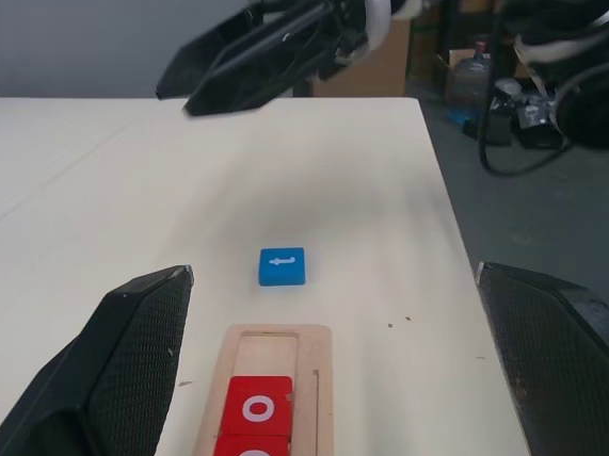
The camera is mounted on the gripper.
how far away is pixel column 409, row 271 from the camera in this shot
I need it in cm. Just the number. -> 29.0
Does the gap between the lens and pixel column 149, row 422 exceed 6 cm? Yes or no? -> Yes
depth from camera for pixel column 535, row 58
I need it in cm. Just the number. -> 27.2
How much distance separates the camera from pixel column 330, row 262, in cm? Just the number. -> 30.0
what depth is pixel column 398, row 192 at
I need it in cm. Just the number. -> 38.4
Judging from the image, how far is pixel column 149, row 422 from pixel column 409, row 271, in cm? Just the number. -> 23.8
